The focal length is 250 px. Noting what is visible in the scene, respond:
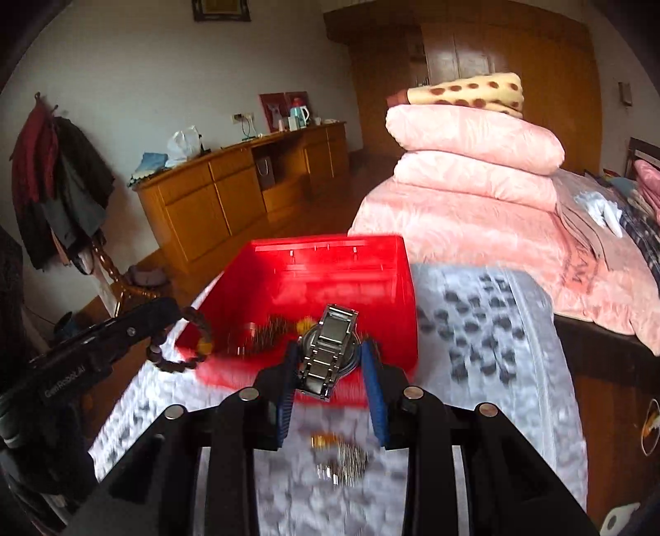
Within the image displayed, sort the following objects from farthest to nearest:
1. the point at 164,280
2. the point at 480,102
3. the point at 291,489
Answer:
the point at 164,280 → the point at 480,102 → the point at 291,489

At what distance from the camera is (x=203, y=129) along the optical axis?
1.640 meters

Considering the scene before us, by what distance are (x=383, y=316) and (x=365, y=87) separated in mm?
4136

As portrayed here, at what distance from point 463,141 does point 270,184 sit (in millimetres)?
1597

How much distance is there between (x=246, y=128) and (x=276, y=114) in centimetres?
43.0

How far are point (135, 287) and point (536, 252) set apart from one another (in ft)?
6.193

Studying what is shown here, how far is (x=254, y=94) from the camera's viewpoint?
75.18 inches

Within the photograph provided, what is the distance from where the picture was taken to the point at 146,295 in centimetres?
118.7

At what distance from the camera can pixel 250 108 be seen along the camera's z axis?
6.343 feet

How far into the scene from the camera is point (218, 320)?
0.313m

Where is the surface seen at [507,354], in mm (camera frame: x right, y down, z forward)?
(207, 86, 235)

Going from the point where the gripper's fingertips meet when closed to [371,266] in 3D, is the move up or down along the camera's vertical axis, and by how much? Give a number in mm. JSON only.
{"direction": "up", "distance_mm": 58}

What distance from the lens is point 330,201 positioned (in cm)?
218.3

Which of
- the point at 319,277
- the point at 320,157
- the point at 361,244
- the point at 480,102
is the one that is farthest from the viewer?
the point at 320,157

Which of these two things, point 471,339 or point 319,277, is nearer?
point 471,339

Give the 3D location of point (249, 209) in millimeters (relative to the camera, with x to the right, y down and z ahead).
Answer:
(-597, -533, 1766)

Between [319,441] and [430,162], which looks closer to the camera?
[319,441]

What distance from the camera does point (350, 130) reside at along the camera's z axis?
3.360 m

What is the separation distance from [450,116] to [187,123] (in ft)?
6.242

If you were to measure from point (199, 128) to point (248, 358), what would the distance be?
2124 mm

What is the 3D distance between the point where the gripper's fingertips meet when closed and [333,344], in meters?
0.015

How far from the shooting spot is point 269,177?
1.891 m

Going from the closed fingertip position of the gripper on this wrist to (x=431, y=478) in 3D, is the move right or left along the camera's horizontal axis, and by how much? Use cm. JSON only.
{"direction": "right", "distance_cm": 2.3}

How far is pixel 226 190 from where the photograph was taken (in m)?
1.554

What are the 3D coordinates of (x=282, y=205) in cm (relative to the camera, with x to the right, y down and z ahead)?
(-39.1, -62.1, 198.5)

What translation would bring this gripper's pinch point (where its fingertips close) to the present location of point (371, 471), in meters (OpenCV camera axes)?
(0.035, 0.128, 0.043)

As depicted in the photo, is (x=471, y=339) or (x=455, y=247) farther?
(x=455, y=247)
